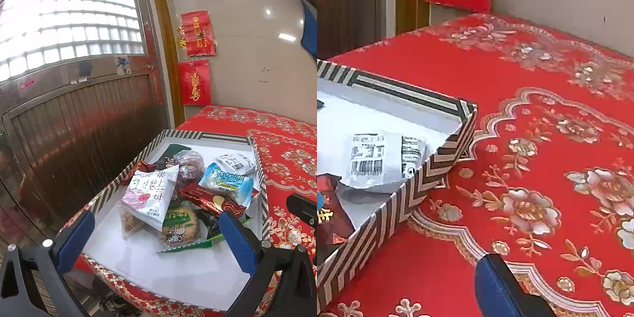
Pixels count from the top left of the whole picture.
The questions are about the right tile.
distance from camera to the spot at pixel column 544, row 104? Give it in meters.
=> 0.415 m.
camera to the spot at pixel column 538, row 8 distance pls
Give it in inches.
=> 28.1 in.
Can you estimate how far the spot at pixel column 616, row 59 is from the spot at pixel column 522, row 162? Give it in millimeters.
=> 417 mm.
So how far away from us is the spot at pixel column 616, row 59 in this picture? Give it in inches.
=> 24.4 in.
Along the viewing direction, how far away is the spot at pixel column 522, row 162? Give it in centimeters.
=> 31.5 cm.
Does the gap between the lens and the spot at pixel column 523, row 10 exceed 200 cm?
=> No.
